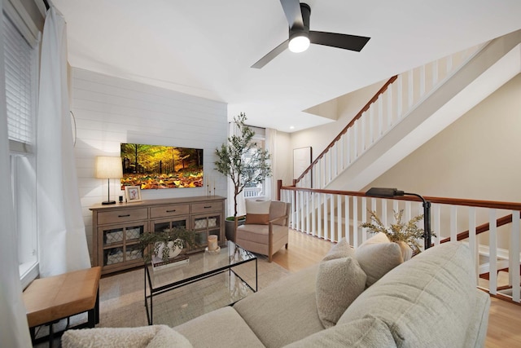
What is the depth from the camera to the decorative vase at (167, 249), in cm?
175.2
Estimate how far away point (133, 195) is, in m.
2.682
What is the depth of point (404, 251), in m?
1.346
